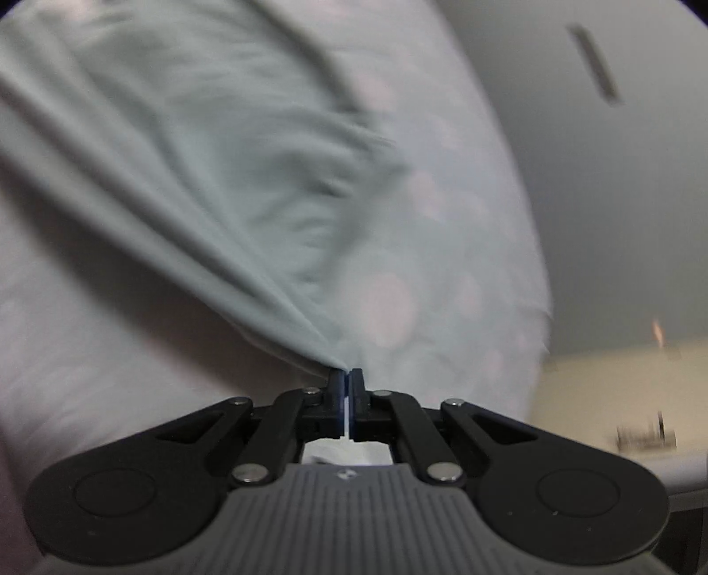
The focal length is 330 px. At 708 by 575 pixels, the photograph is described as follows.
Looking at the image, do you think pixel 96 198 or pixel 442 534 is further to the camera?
pixel 96 198

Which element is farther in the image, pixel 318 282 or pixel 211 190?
pixel 318 282

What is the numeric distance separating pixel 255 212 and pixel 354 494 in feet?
0.647

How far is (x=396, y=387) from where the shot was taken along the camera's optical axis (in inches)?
12.26

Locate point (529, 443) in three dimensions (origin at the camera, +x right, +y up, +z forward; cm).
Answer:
(4.1, -3.4, 6.3)

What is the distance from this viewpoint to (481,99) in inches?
30.67

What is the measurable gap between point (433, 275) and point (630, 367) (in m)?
2.082

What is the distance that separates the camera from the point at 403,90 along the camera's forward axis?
16.31 inches

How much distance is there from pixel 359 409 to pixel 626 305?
86.49 inches

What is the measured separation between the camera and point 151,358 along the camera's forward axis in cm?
15.8

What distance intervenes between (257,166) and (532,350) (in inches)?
29.53

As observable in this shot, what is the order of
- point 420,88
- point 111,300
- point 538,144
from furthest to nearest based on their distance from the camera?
1. point 538,144
2. point 420,88
3. point 111,300

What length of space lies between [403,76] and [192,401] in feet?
1.681

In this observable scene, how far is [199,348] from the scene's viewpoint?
180 mm

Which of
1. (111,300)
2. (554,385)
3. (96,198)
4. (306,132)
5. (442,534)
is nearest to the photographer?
(442,534)

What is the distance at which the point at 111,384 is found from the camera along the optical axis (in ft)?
0.456

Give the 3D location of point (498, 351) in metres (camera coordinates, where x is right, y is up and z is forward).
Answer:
(0.254, -0.093, 0.523)

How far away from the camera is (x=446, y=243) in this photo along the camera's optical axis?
0.421 meters

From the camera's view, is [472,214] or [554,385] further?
[554,385]

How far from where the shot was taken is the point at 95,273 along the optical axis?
137 mm

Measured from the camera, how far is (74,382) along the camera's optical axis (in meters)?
0.123

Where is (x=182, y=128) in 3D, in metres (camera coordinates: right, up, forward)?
(-0.103, 0.104, 0.165)

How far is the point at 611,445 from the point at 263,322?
1872 millimetres
